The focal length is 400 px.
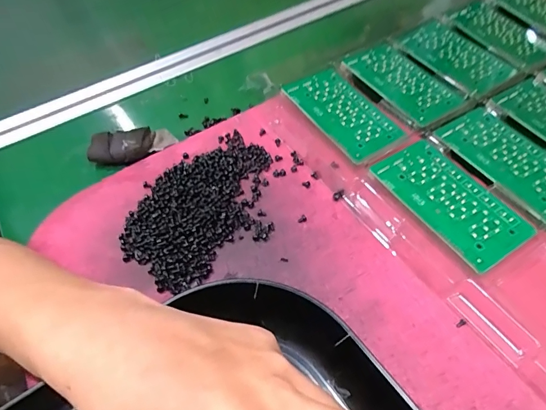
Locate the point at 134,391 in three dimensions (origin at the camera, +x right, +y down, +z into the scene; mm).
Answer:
(-54, 73, 157)

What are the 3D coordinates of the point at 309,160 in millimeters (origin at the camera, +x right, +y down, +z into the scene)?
(30, -36, 329)

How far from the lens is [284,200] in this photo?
307 mm

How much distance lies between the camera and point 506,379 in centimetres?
22.6

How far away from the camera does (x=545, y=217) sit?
0.279 metres

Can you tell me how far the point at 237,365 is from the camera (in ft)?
0.560

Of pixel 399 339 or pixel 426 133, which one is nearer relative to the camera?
pixel 399 339

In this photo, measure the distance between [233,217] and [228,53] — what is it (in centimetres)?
23.1

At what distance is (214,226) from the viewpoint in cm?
29.0

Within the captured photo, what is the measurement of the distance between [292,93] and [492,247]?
0.200 m

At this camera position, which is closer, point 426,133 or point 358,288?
point 358,288

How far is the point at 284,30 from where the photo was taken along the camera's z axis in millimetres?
469

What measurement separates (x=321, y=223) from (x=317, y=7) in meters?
0.321

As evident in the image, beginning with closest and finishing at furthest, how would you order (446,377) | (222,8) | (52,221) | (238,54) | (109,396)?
(109,396), (446,377), (52,221), (238,54), (222,8)

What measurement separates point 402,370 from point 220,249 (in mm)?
139

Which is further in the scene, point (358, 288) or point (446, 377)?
point (358, 288)

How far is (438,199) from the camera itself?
0.948 feet

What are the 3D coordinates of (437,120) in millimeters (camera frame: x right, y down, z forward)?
(137, -70, 337)

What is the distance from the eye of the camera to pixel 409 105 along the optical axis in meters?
0.351

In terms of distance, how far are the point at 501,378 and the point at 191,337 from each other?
17.5 cm

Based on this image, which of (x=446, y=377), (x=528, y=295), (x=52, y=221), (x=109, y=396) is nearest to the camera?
(x=109, y=396)

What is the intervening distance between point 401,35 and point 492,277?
0.873ft

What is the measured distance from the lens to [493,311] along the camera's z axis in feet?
0.809
